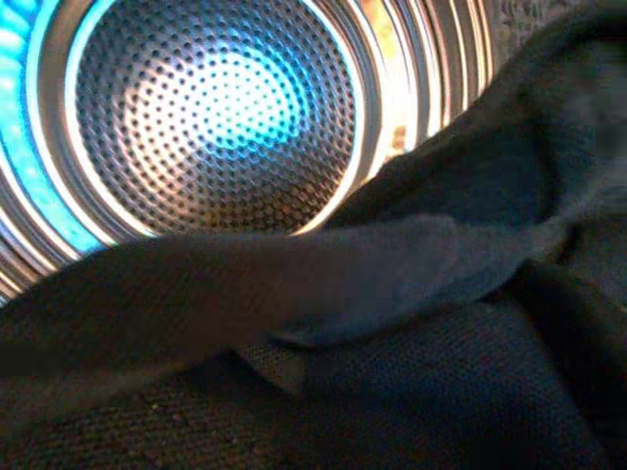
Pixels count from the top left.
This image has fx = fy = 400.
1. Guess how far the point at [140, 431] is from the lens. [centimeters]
6.0 cm
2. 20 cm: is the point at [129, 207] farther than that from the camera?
Yes
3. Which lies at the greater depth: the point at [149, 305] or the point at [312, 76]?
The point at [312, 76]
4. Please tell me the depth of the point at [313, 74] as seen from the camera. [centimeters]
44.7 cm
